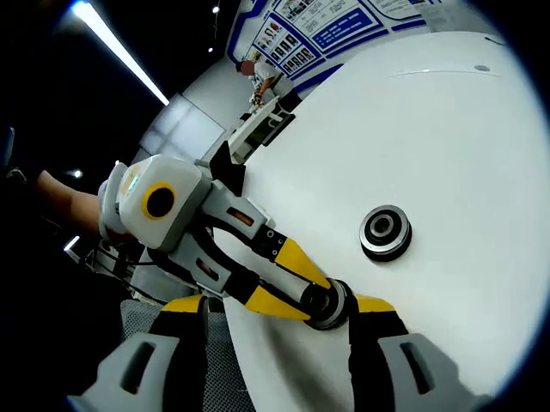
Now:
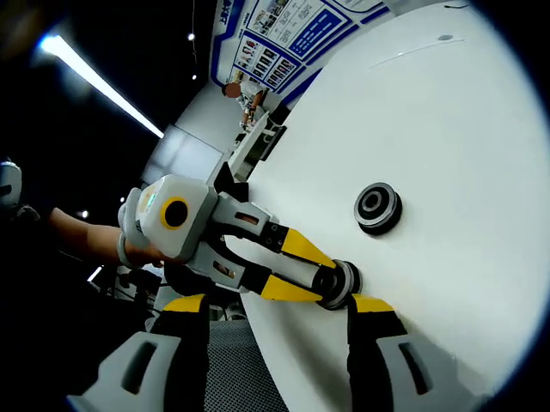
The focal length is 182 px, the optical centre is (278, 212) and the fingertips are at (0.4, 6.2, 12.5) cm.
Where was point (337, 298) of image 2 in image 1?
[328, 319]
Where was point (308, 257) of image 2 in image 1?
[302, 273]
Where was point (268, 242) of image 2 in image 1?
[261, 248]
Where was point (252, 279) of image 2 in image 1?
[237, 286]
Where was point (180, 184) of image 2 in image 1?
[169, 169]
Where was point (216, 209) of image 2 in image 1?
[208, 199]
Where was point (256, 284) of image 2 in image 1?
[241, 293]
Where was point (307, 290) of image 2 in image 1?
[294, 307]
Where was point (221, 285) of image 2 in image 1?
[202, 285]
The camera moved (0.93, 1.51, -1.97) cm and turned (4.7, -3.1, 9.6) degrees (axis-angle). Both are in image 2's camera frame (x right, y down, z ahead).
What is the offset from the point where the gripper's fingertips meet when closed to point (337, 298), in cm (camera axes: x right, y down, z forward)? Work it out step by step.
Same point in image 1: (328, 319)
Lens distortion: too large to triangulate
Depth by eye: about 12.1 cm
Right of the camera: about 4.4 cm
Down from the camera: about 6.4 cm
Offset = (right, down, depth) - fingertips = (4.4, 6.4, 12.1) - (0.4, 6.2, 12.5) = (4.0, 0.2, -0.4) cm
Would the fingertips close on that exact spot? maybe
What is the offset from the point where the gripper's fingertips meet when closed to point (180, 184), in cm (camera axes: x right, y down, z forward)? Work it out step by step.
Same point in image 1: (169, 169)
Lens distortion: large, but it mostly cancels out here
Without the rotation = (169, 169) rotated by (-4.7, 3.1, -9.6) degrees = (179, 203)
Shift in y = 203 - 184 = 19 px
Pixels from centre = 203 - 212 = -9 px
Depth = (focal length * move down - pixels from centre * move ahead) / shift = (182 * 1.51 - (-9) * (-1.97)) / 19 = (274.82 - 17.73) / 19 = 257.09 / 19 = 13.5 cm
Right of the camera: about -8.2 cm
Down from the camera: about -2.3 cm
Offset = (right, down, depth) - fingertips = (-8.2, -2.3, 13.5) - (0.4, 6.2, 12.5) = (-8.6, -8.5, 1.0) cm
Would the fingertips close on that exact spot? no
